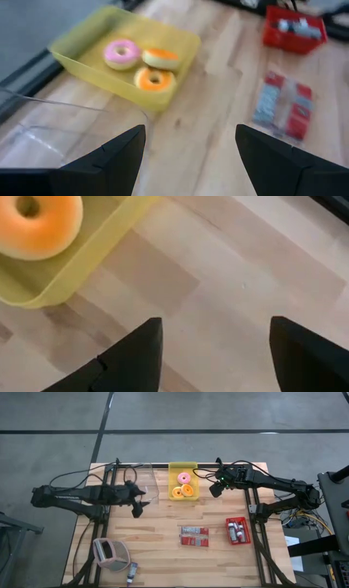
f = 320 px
how far should the hand go to the side and up or down to be in front of the doughnuts located at (26, 205)
(in m) Left: 0.143 metres, up: 0.025 metres
I need the approach-axis distance from the fingertips to the doughnuts located at (26, 205). (in m) 0.154 metres
